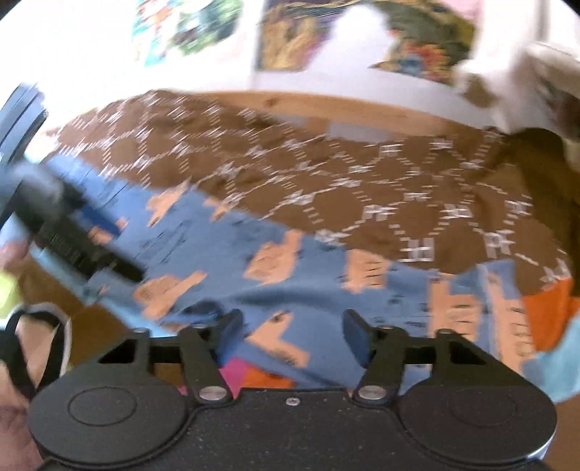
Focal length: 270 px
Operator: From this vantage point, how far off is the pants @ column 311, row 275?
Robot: 0.260 meters
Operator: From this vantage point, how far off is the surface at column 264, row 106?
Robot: 0.562 meters
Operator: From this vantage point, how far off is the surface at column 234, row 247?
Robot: 0.286 meters
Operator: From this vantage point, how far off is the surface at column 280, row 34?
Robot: 0.522 meters
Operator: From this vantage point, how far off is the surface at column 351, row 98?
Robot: 0.505 meters
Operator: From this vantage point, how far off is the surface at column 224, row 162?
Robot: 0.425 meters
